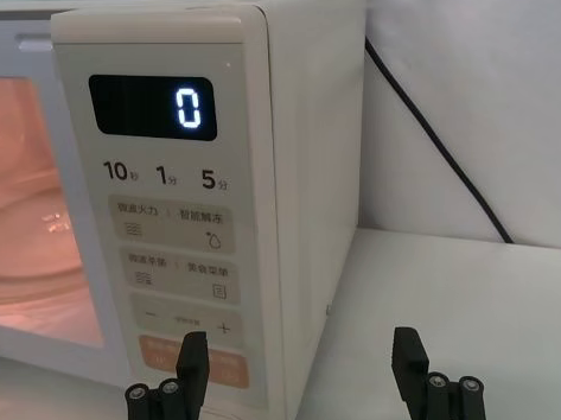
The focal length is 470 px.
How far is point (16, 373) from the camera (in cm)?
33.9
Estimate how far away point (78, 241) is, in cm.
21.7
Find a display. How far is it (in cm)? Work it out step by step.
Position in the image: (153, 108)
Edges: (152, 137), (153, 76)
Size in pixels = sqrt((153 - 152)^2 + (137 - 76)^2) = 61 px
Physical size ≈ 2.3 cm
Distance from the camera = focal length * physical size / size in pixels = 470 * 2.3 / 61 = 17.7 cm
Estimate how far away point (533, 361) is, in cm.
33.4
